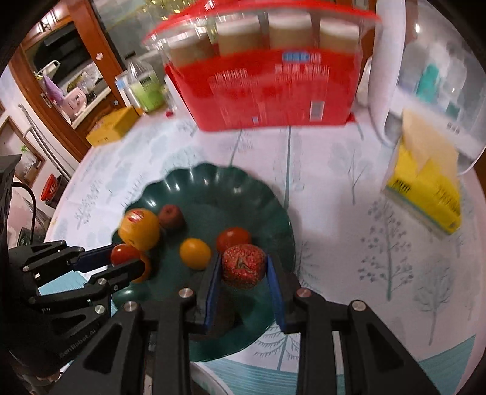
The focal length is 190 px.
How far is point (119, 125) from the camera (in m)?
0.380
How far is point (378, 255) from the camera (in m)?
0.171
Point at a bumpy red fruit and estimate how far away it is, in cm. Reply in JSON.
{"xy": [243, 262], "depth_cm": 10.9}
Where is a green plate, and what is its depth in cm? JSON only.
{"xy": [216, 199], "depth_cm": 23.5}
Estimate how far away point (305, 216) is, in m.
0.213
